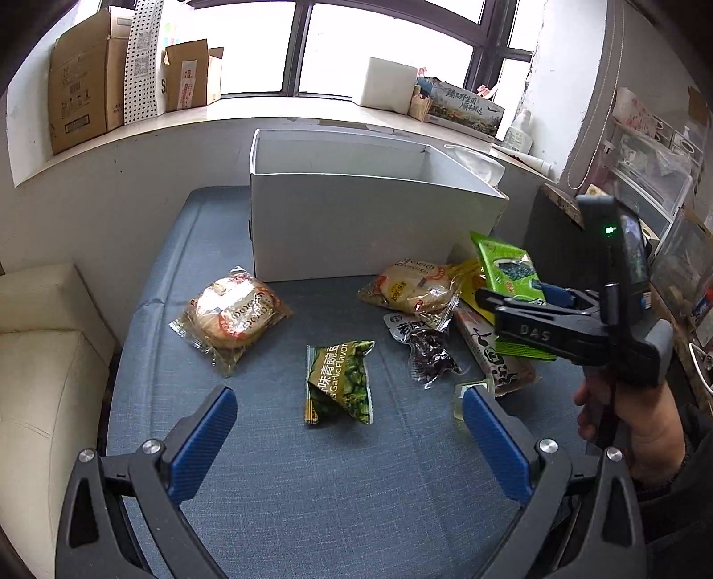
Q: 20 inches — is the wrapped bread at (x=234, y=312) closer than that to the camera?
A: yes
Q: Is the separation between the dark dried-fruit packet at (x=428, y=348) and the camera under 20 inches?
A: yes
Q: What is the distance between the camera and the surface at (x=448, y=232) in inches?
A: ~12 inches
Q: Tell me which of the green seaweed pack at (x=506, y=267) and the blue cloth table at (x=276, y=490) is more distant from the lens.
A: the green seaweed pack
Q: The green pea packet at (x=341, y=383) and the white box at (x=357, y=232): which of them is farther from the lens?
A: the white box
